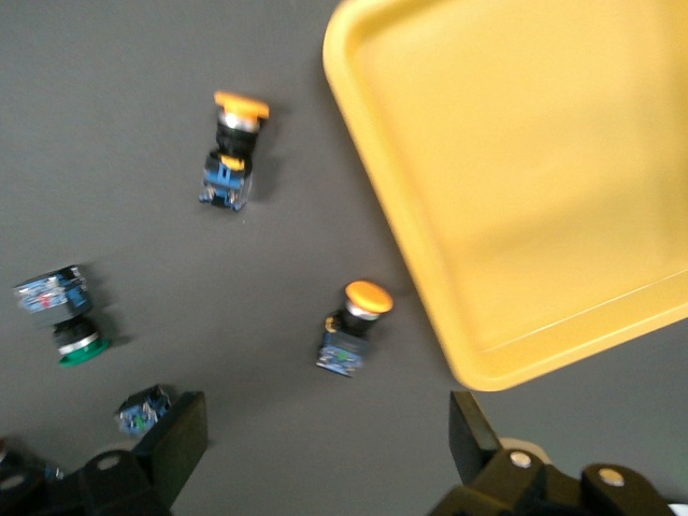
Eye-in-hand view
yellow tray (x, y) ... (x=527, y=162)
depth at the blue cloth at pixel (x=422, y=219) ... not in the image
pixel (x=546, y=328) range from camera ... 0.38 m
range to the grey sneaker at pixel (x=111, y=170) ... can't see any grey sneaker
